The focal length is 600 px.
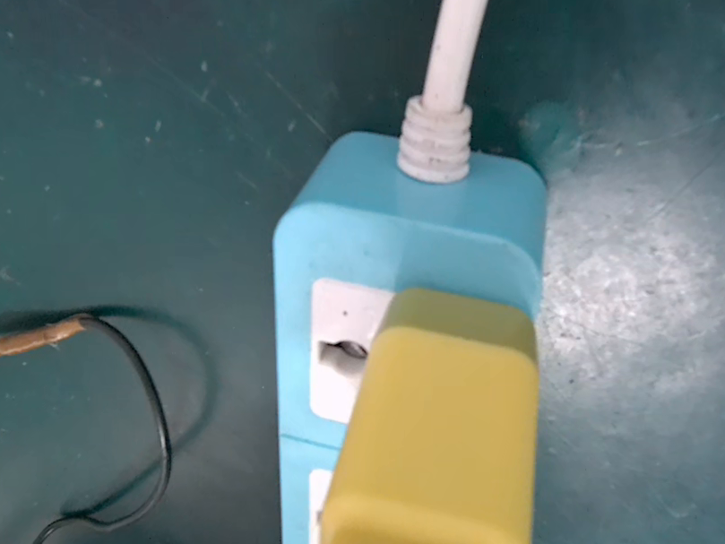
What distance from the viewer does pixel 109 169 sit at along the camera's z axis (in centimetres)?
15.4

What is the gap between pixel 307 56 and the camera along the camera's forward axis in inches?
5.01

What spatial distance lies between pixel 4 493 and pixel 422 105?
0.226 metres

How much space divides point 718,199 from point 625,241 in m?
0.019

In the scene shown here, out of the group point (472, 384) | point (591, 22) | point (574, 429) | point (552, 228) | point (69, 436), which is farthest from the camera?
point (69, 436)

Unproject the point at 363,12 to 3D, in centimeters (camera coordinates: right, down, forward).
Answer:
(0.1, -4.8, 12.1)

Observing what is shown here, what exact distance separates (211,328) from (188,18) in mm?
77

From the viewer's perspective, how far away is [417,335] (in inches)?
3.73

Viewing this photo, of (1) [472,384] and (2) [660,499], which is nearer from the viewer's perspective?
(1) [472,384]

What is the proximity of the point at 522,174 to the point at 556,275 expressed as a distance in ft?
0.096

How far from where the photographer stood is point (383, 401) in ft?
0.281

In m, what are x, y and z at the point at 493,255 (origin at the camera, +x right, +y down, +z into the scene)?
(0.023, -0.003, 0.102)

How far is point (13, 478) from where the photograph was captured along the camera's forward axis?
23.2 cm

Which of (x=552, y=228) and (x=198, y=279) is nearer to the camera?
(x=552, y=228)

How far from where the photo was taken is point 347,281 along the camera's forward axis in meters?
0.110

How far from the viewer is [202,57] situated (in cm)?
13.4

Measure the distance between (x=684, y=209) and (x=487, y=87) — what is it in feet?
0.155

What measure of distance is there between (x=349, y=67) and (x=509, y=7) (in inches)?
1.32

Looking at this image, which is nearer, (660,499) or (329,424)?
(329,424)

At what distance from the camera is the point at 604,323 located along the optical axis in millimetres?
139

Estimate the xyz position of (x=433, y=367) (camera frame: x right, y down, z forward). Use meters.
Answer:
(0.011, 0.014, 0.091)

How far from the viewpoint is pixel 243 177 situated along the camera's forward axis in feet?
0.477

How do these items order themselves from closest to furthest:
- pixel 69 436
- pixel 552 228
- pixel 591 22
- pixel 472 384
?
pixel 472 384 < pixel 591 22 < pixel 552 228 < pixel 69 436
